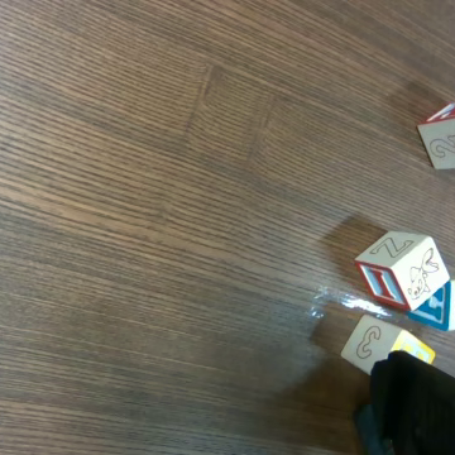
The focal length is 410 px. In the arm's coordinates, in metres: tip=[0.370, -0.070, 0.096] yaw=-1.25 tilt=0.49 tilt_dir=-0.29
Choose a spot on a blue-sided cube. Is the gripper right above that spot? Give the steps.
Blue-sided cube: pixel (431, 314)
Going straight down, the gripper lands at: (120, 284)
Error right in the picture ≈ 0.174 m
Error up in the picture ≈ -0.023 m
Picture right, in the arm's axes = (cos(yaw), sin(yaw)) = (cos(-1.25), sin(-1.25)) = (0.315, -0.949)
Picture up, in the arm's axes = (-sin(yaw), cos(yaw)) = (0.949, 0.315)
Move = error right × picture right + error up × picture up = 0.174 × (0.315, -0.949) + (-0.023) × (0.949, 0.315) = (0.033, -0.172) m
Goal = tip + move = (0.370, -0.070) + (0.033, -0.172) = (0.403, -0.242) m
Length of the move = √(0.033² + (-0.172)²) = 0.175 m
Lined up (within 0.02 m)? 0.175 ≥ 0.02, so no
